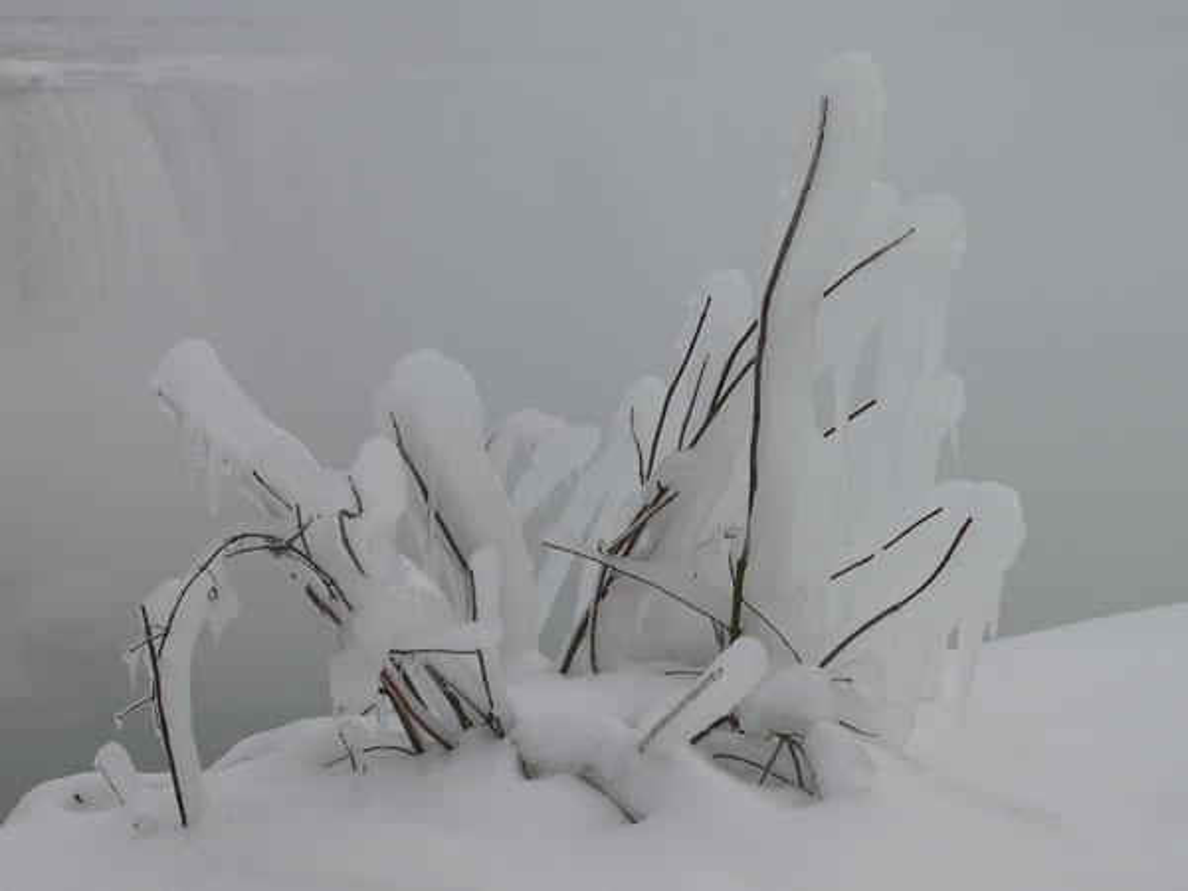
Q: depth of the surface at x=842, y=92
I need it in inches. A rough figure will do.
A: 99 inches
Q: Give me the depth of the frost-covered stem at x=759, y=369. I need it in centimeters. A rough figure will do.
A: 258 centimeters
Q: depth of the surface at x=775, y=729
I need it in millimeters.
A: 2640 millimeters
